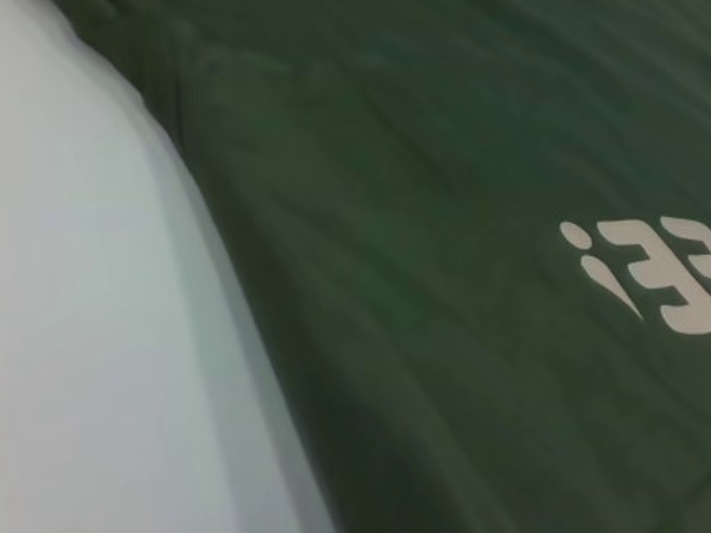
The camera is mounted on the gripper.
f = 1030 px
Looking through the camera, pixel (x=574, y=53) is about 48 centimetres away.
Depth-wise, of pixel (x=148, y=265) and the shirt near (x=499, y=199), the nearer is pixel (x=148, y=265).
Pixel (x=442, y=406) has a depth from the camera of 26 centimetres.
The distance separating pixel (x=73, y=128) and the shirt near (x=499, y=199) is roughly 15 centimetres.
